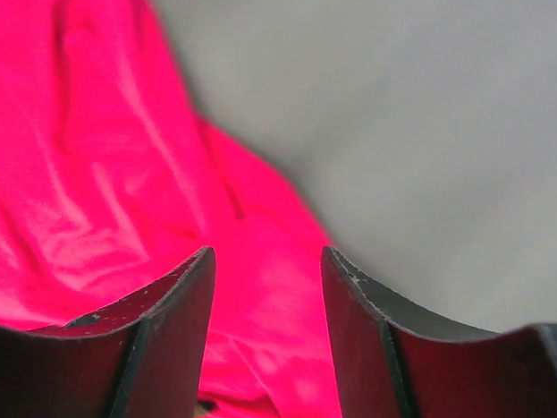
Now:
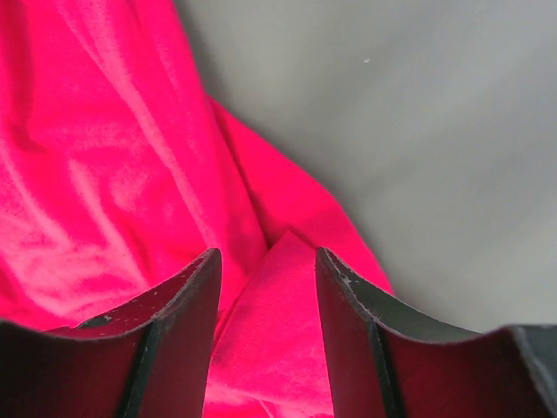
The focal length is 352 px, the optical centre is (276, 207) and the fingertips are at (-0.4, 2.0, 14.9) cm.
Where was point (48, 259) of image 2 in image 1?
[70, 241]
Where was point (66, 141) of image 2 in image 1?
[92, 146]
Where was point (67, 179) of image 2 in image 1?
[91, 176]
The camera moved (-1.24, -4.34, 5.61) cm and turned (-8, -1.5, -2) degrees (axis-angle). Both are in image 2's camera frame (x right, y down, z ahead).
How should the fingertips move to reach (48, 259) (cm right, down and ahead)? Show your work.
Match in image 1: (70, 241)
Lens distortion: small
Corrected for the turn = (70, 241) rotated by (8, 1.5, 2) degrees = (82, 185)
Parallax in y = 185 - 259 = -74 px
Pixels from centre = 185 - 207 = -22 px
Depth = (focal length × move down - pixels from centre × move ahead) / parallax = (352 × (-4.34) - (-22) × 5.61) / (-74) = (-1527.68 - (-123.42)) / (-74) = -1404.26 / (-74) = 19.0 cm
Right of the camera = (x - centre x) × depth / focal length = (48 - 276) × 19.0 / 352 = -12.3 cm
Down from the camera = (y - centre y) × depth / focal length = (259 - 207) × 19.0 / 352 = 2.8 cm
Offset = (right, down, depth) - fingertips = (-12.3, 2.8, 19.0) - (-0.4, 2.0, 14.9) = (-11.9, 0.8, 4.1) cm
Between the fingers? no
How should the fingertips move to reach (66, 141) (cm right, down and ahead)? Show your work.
Match in image 1: (92, 146)
Lens distortion: small
Corrected for the turn = (92, 146) rotated by (8, 1.5, 2) degrees = (100, 88)
Parallax in y = 88 - 141 = -53 px
Pixels from centre = 88 - 207 = -119 px
Depth = (focal length × move down - pixels from centre × move ahead) / parallax = (352 × (-4.34) - (-119) × 5.61) / (-53) = (-1527.68 - (-667.59)) / (-53) = -860.09 / (-53) = 16.2 cm
Right of the camera = (x - centre x) × depth / focal length = (66 - 276) × 16.2 / 352 = -9.7 cm
Down from the camera = (y - centre y) × depth / focal length = (141 - 207) × 16.2 / 352 = -3.0 cm
Offset = (right, down, depth) - fingertips = (-9.7, -3.0, 16.2) - (-0.4, 2.0, 14.9) = (-9.3, -5.0, 1.3) cm
Between the fingers? no
